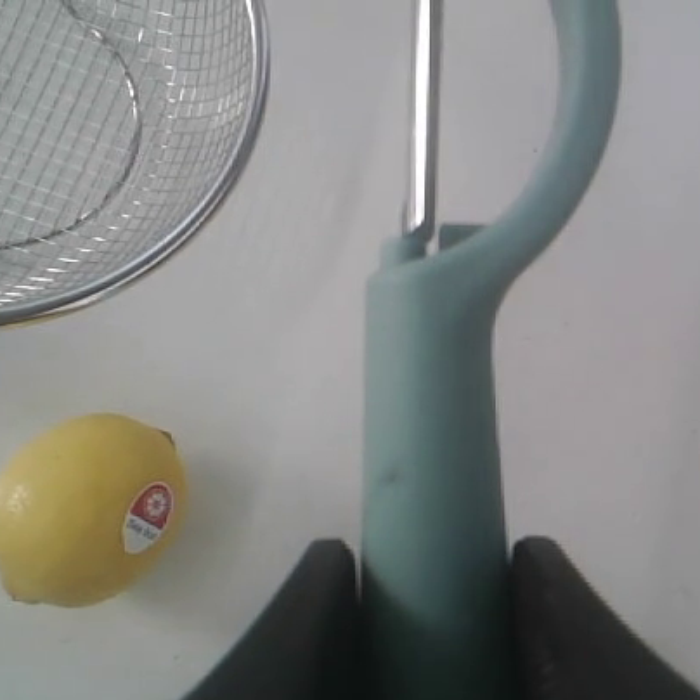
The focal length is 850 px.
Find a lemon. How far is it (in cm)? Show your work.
Location: (84, 510)
Edge pixels: (48, 430), (123, 588)
Size in pixels = sqrt((123 - 48)^2 + (588 - 430)^2) = 175 px
Actual size ≈ 5.6 cm
Distance = focal length * actual size / size in pixels = 850 * 5.6 / 175 = 27.2 cm
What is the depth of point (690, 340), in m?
0.388
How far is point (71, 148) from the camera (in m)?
0.336
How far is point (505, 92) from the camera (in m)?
0.390
